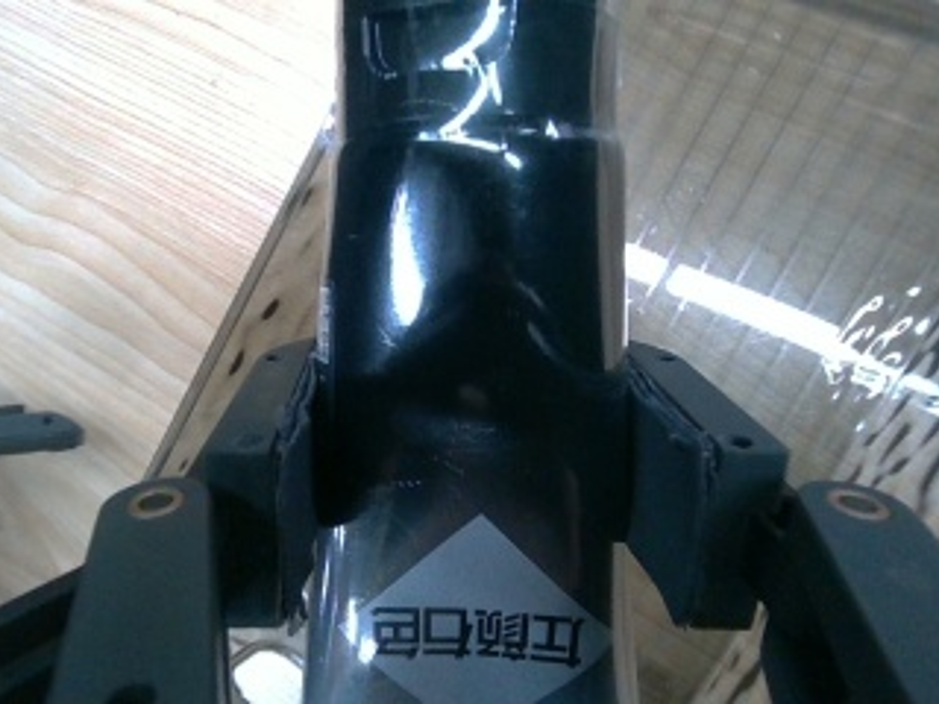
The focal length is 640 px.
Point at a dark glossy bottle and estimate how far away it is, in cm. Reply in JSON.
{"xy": [468, 441], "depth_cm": 8.0}
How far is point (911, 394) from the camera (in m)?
0.175
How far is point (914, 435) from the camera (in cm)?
17.4
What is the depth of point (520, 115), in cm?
7.8
